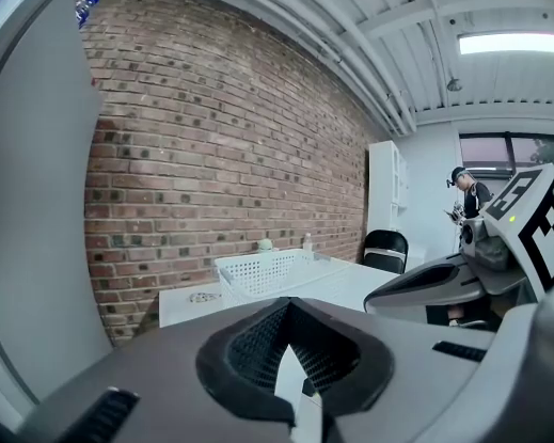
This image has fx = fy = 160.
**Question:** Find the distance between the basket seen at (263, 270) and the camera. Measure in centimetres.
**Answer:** 55.7

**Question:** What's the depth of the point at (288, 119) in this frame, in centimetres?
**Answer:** 94.3

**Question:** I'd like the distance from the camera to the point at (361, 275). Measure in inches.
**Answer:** 34.8

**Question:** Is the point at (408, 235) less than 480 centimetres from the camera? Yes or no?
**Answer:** Yes

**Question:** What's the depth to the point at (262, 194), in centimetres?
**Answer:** 88.0

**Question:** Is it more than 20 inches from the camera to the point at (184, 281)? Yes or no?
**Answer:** Yes

